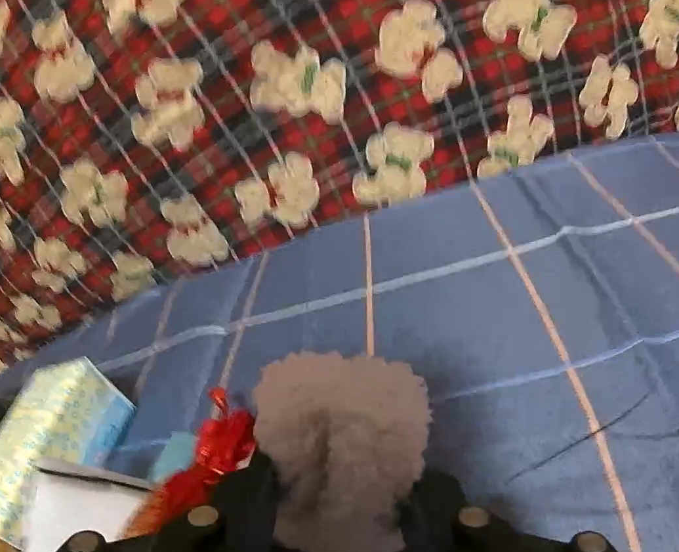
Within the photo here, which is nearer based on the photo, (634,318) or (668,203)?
(634,318)

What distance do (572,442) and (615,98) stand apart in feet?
0.982

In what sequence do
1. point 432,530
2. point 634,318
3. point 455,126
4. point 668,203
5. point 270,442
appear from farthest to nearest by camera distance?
point 455,126
point 668,203
point 634,318
point 270,442
point 432,530

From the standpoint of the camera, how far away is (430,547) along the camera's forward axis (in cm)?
6.5

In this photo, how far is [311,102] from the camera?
29.1cm

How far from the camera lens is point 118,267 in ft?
1.197

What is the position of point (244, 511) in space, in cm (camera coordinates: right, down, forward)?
(-2.1, 5.0, 7.5)

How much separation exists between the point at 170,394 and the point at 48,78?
0.279 metres

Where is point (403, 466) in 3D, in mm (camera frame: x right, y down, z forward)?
(15, 44, 86)

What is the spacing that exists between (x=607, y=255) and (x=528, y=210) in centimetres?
7.3

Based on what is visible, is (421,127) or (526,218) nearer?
(526,218)

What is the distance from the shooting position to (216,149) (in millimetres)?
306

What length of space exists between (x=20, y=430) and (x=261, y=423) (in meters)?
0.209

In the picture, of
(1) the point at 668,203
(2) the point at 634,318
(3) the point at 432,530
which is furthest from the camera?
(1) the point at 668,203

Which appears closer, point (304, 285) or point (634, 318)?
point (634, 318)

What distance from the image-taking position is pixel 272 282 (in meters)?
0.306

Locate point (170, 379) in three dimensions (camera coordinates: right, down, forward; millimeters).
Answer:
(-118, 70, 257)

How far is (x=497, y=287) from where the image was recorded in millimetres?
208

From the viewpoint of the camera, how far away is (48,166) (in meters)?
0.286

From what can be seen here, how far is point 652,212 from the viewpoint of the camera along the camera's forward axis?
0.668 feet

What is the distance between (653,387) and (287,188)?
296mm

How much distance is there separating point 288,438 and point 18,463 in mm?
194

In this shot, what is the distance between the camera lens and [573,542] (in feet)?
0.193
